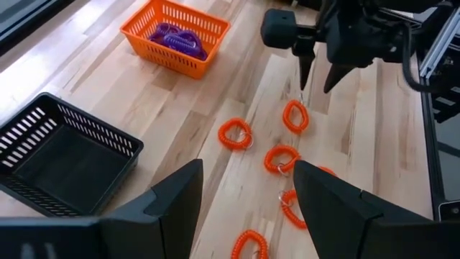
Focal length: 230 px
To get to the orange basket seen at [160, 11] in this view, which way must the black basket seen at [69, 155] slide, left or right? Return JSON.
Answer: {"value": "right"}
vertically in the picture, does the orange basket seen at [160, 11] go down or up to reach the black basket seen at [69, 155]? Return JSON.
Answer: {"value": "down"}
